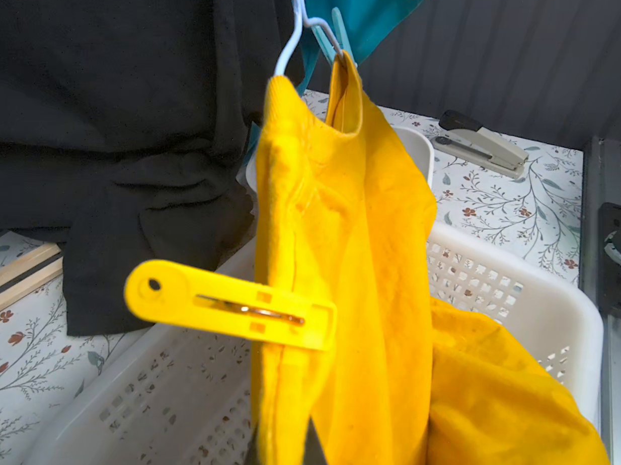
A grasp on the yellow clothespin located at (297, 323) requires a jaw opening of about 1.2 cm.
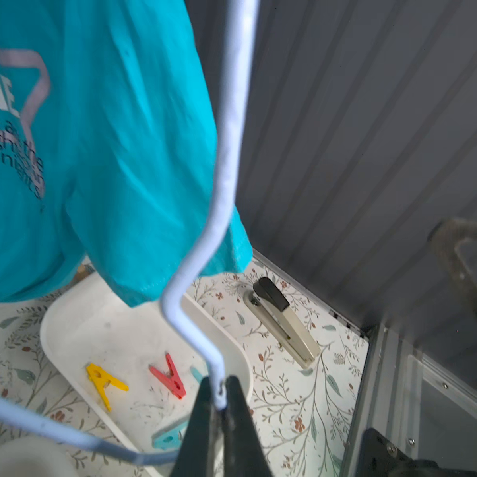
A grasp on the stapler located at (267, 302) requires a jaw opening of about 5.5 cm.
